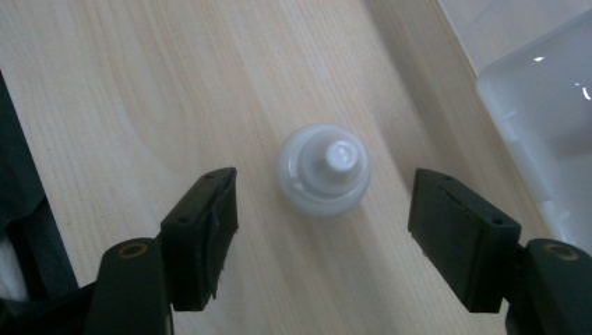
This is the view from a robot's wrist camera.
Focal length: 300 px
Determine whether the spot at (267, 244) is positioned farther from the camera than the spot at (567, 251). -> yes
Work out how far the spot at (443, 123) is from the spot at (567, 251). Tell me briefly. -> About 0.094 m.
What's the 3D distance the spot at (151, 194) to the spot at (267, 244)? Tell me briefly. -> It comes to 0.060 m.
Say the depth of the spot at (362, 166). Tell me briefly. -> 0.145 m or so.
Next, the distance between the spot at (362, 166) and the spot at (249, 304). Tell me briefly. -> About 0.083 m apart.
